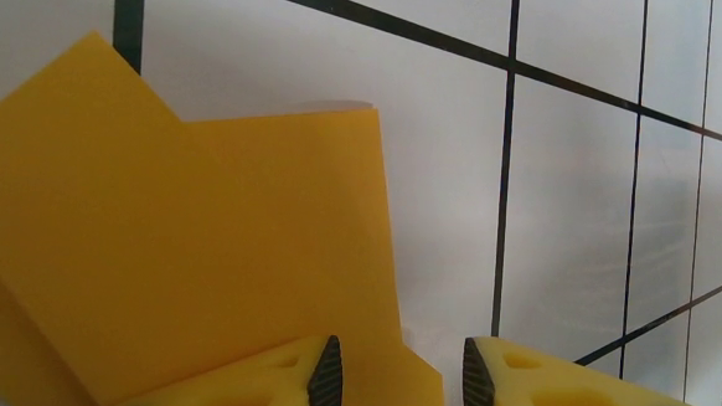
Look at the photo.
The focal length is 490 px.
**Question:** sideways offset the thin orange-yellow paper sheet at pixel [171, 250] vs gripper
[centimetres] Roughly is fine. Tell me briefly.
**Answer:** Just about 3 cm to the left.

**Question:** Which direction, up or down in its own view, must the hand go to point right at the thin orange-yellow paper sheet at pixel [171, 250]? Use a full sentence.
**Answer:** It has to go up to point at the thin orange-yellow paper sheet at pixel [171, 250].

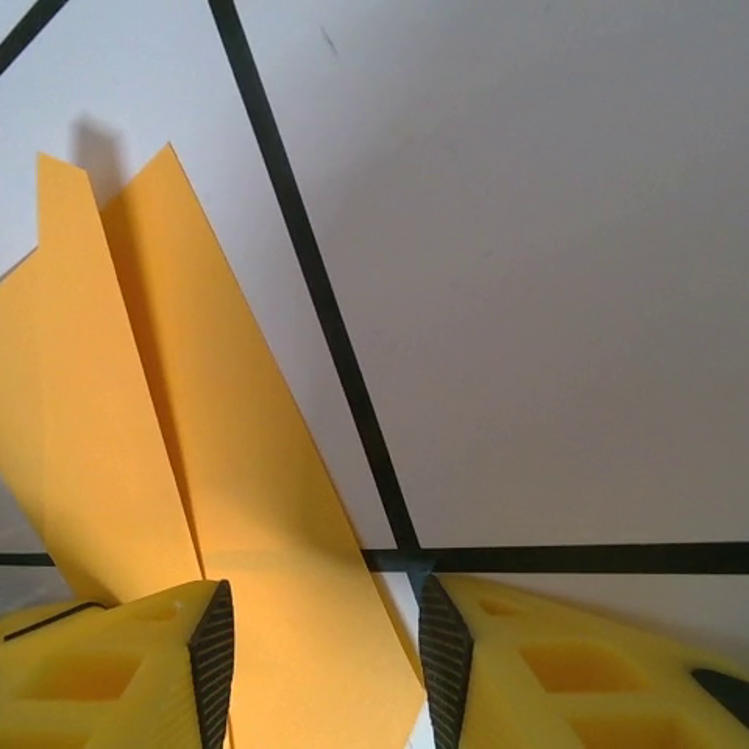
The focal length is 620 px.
**Question:** sideways offset the thin orange-yellow paper sheet at pixel [39, 365] vs gripper
[centimetres] Roughly is fine. Tell me briefly.
**Answer:** Just about 6 cm to the left.

**Question:** Which direction, up or down in its own view, must the hand go to point right at the thin orange-yellow paper sheet at pixel [39, 365]? Use a full sentence.
**Answer:** It has to go up to point at the thin orange-yellow paper sheet at pixel [39, 365].

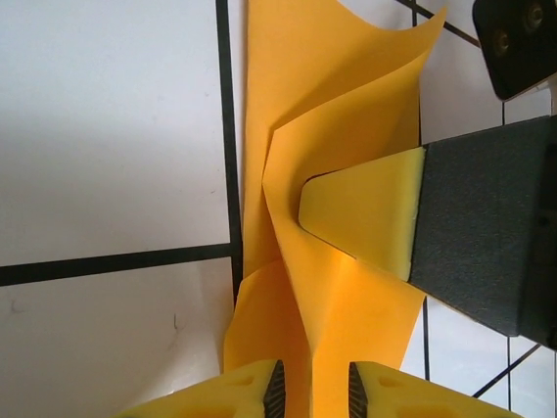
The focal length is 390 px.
**Question:** Which direction, up or down in its own view, must the hand go to point right at the paper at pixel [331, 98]? Use a full sentence.
**Answer:** It has to go up to point at the paper.

